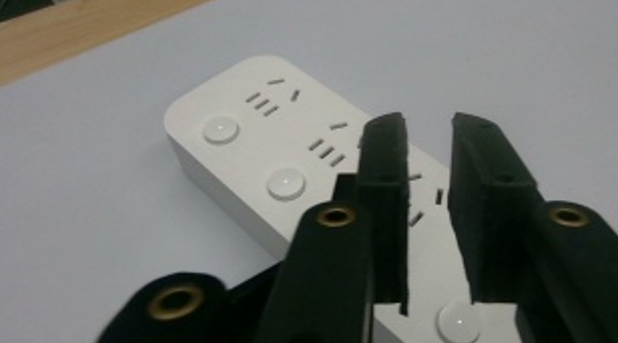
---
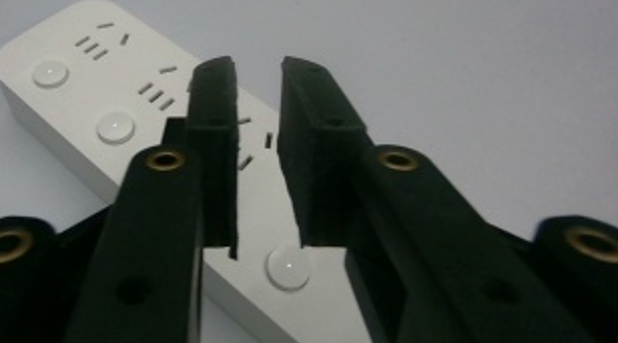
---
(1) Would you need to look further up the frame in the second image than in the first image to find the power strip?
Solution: yes
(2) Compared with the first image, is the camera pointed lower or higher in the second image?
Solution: lower
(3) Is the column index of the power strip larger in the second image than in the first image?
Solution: no
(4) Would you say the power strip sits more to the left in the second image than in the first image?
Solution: yes
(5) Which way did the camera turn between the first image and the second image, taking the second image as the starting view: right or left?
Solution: left
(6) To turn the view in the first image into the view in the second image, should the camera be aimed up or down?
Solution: down
